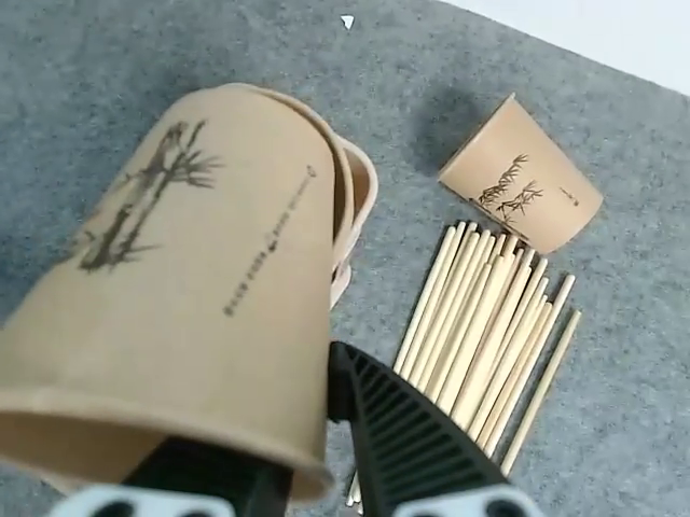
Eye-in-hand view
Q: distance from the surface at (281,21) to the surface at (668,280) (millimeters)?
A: I'd say 338 millimeters.
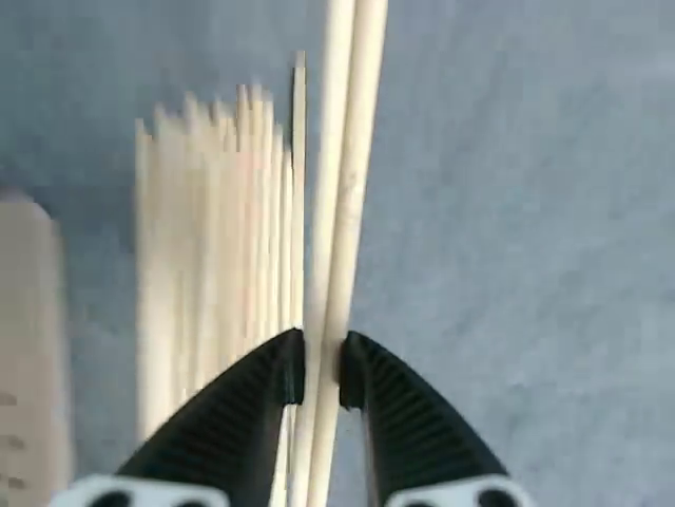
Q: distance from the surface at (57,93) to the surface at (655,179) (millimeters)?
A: I'd say 284 millimeters.
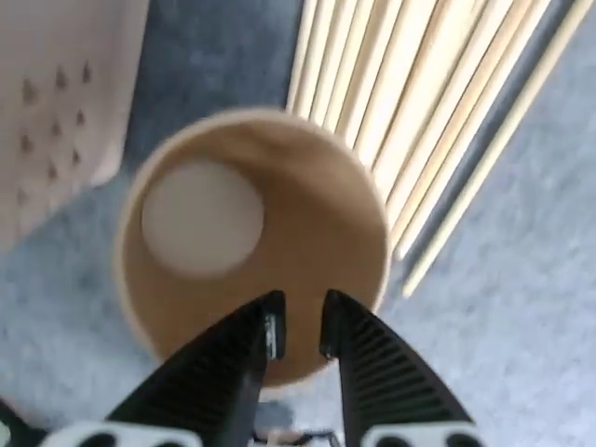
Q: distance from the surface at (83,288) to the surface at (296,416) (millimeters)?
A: I'd say 147 millimeters.
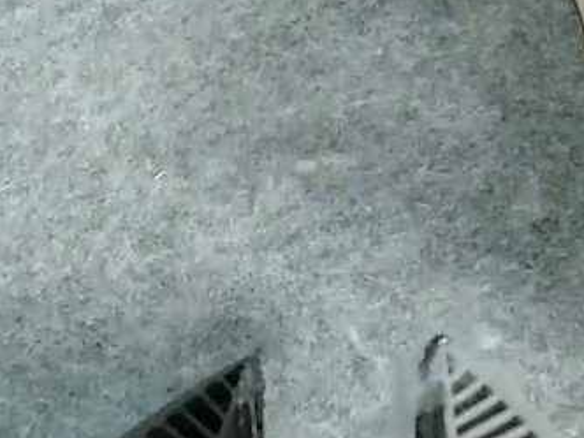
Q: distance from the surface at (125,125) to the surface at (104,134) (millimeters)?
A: I'd say 6 millimeters.
